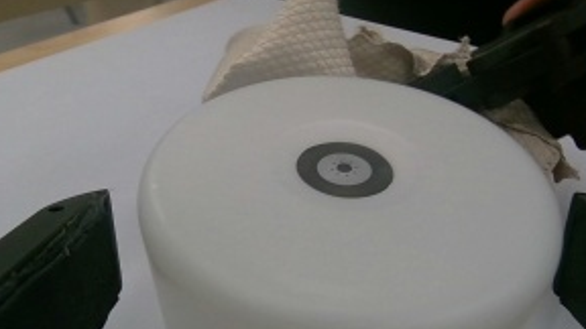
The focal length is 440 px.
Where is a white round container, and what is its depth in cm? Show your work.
Position in the image: (353, 224)
Opposite edges: (149, 259), (558, 259)
Apparent size = 558 − 149 = 409 px
Physical size ≈ 6.2 cm
Distance from the camera = focal length × physical size ÷ apparent size = 440 × 6.2 ÷ 409 = 6.7 cm
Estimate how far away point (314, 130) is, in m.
0.086
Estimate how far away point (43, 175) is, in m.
0.279
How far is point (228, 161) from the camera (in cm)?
7.9
